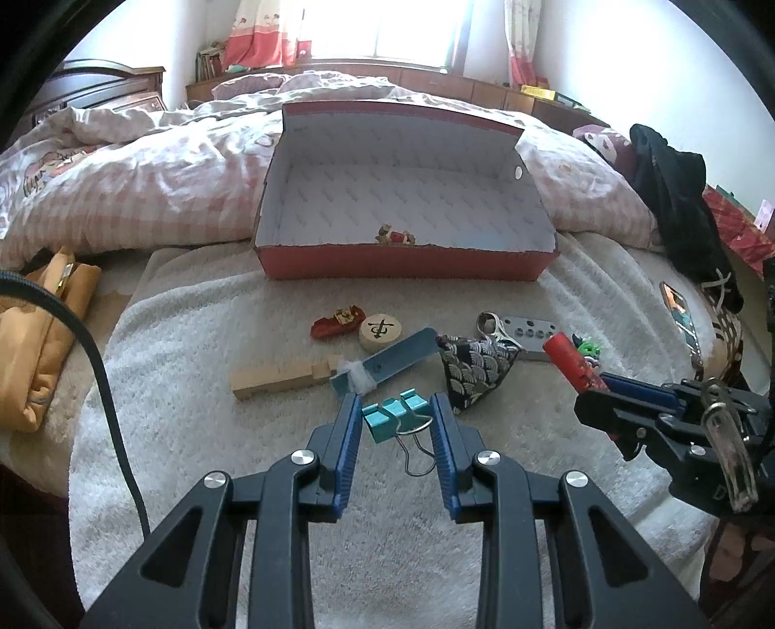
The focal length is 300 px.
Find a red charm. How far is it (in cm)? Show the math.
Position in the image: (336, 321)
Opposite edges: (310, 334), (365, 313)
Size in the image = √((365 - 310)² + (334 - 313)²) = 59 px
Real size ≈ 4.4 cm
Distance from the camera = focal length × real size / size in the image = 300 × 4.4 / 59 = 22.4 cm
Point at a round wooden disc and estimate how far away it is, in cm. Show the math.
Position in the image: (380, 331)
Opposite edges: (359, 343), (396, 319)
Size in the image = √((396 - 359)² + (343 - 319)²) = 44 px
Real size ≈ 3.2 cm
Distance from the camera = focal length × real size / size in the image = 300 × 3.2 / 44 = 21.8 cm
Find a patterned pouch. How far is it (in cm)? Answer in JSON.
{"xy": [474, 370], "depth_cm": 16.9}
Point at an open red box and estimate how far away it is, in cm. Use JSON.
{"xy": [402, 261], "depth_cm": 24.6}
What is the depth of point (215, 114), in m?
0.41
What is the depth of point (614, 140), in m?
0.48
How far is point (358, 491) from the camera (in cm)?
14.1
